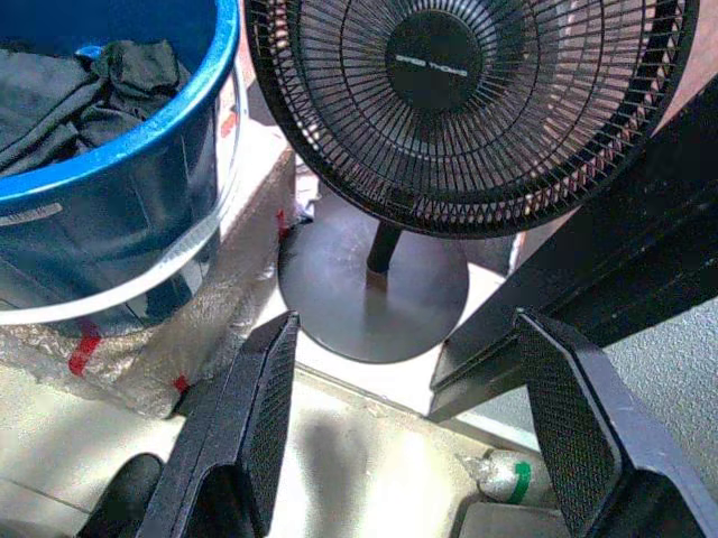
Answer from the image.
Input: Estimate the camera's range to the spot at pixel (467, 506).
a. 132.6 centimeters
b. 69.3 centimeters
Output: b
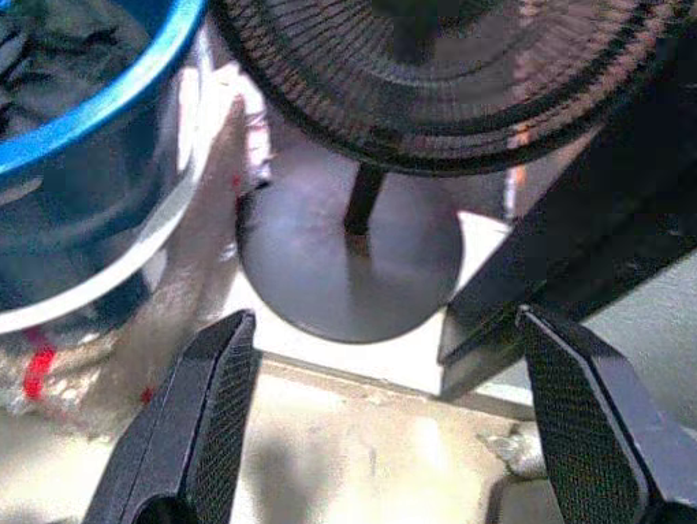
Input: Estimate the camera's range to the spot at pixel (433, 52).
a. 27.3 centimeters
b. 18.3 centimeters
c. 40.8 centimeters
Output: c
